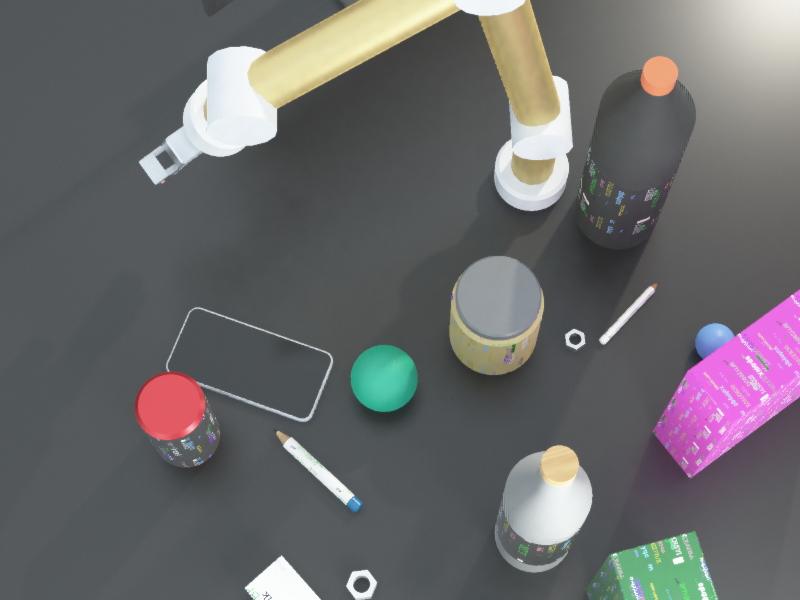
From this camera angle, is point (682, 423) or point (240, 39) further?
point (240, 39)

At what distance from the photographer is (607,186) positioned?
1464 millimetres

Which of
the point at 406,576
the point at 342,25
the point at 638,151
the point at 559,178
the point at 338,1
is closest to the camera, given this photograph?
the point at 342,25

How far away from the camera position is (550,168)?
1.56m

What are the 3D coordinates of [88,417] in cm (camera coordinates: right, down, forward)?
(-31.5, 11.9, 154.2)

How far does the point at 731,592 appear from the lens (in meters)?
1.48

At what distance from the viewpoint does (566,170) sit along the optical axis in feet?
5.21

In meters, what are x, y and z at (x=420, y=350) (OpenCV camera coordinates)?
(0.021, 0.052, 1.561)

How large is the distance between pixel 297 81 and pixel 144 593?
0.55 meters

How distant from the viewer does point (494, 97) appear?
5.431 feet

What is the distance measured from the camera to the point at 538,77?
136.7 cm

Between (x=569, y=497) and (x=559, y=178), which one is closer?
(x=569, y=497)

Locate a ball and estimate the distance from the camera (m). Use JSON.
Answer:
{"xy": [384, 378], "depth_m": 1.484}

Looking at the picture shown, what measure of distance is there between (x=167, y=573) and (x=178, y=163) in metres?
0.40

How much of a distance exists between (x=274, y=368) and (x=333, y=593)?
0.23 m

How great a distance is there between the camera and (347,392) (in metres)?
1.55

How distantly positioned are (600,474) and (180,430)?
42.0cm

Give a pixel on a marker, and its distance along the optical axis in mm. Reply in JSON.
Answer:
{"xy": [320, 472], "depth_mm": 1508}

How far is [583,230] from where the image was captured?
1.60 meters
